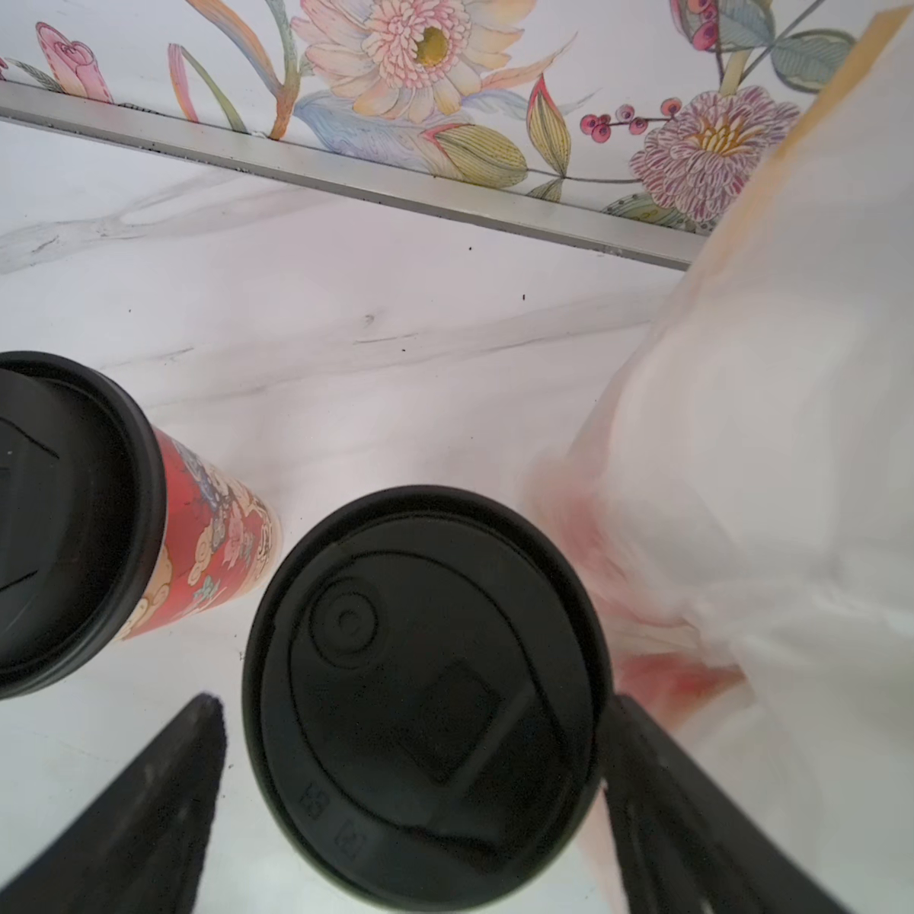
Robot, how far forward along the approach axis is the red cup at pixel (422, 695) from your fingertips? 1.2 centimeters
